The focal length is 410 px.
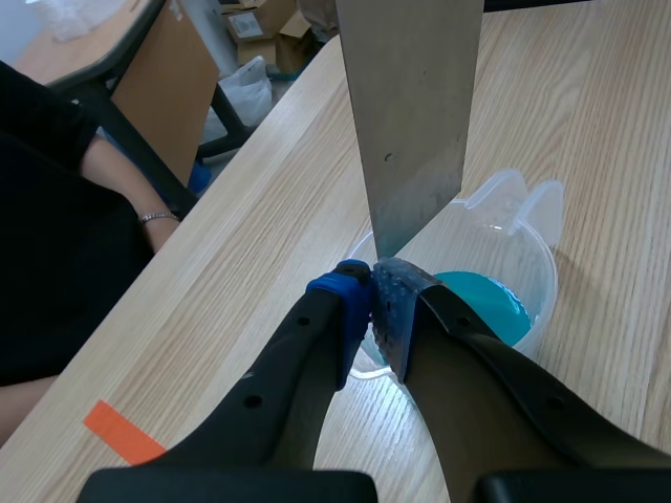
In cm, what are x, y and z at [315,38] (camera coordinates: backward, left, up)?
(-197.7, 11.2, 107.4)

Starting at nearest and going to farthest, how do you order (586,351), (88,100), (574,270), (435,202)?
(435,202) < (586,351) < (574,270) < (88,100)

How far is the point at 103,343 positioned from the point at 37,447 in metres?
0.088

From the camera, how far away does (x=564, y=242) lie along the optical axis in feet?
0.868

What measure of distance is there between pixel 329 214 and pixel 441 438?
0.275 metres

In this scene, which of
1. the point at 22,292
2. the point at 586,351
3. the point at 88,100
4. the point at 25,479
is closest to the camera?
the point at 586,351

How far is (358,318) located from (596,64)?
0.371 meters

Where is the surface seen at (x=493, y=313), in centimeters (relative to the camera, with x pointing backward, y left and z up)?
(-22.5, -8.5, -2.9)

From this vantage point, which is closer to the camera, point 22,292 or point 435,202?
point 435,202

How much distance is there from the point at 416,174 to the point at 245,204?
301 millimetres

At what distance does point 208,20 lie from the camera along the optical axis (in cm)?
180.9

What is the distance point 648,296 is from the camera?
0.748 ft

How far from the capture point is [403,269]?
0.379 ft

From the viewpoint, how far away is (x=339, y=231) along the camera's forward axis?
0.340 meters

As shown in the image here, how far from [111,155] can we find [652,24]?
0.706 m

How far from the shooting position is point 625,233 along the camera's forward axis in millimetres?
254

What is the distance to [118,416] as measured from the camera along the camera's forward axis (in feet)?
0.998

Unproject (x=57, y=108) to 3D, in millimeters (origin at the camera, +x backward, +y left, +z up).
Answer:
(-597, 412, 223)

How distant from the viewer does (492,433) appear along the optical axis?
0.074 metres

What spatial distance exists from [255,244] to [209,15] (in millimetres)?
1871

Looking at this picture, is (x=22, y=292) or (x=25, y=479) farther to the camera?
(x=22, y=292)

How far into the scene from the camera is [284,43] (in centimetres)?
186.9

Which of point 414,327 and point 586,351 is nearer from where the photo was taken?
point 414,327
